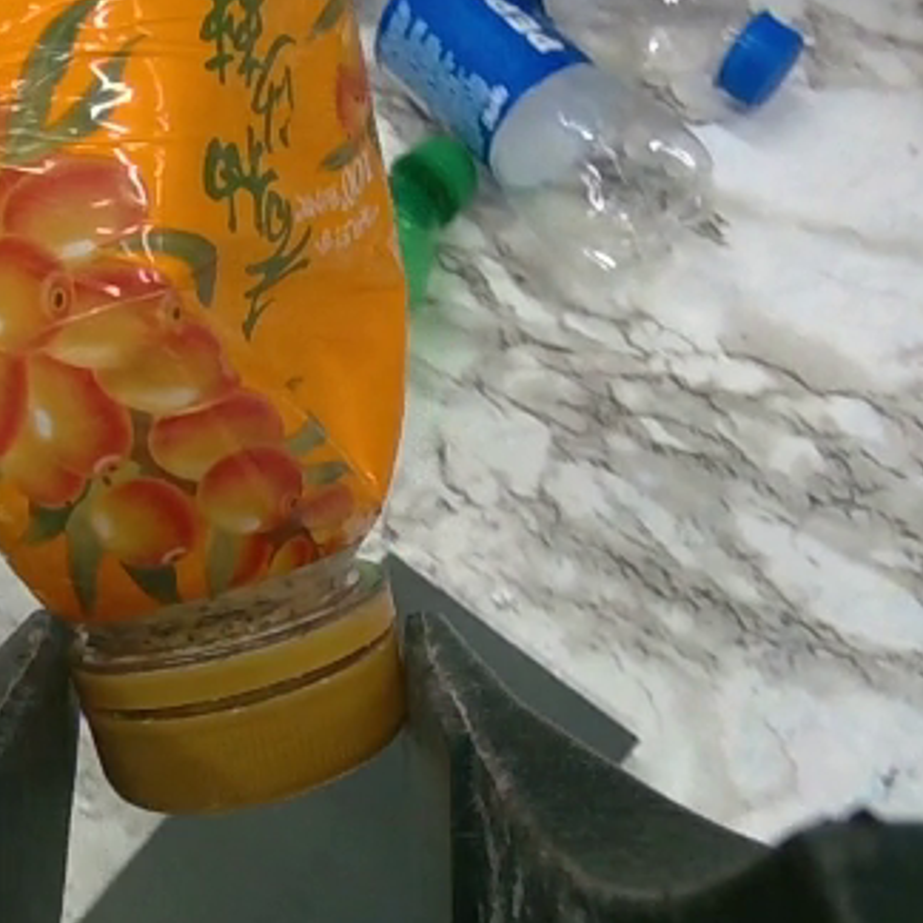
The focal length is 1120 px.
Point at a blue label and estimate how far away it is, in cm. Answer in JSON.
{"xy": [457, 41], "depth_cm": 40.7}
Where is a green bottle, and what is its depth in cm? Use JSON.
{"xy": [434, 178], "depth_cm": 42.1}
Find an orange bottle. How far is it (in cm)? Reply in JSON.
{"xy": [78, 29], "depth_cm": 10.1}
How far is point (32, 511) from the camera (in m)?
0.110
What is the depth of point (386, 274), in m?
0.125
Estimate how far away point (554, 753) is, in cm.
9.5
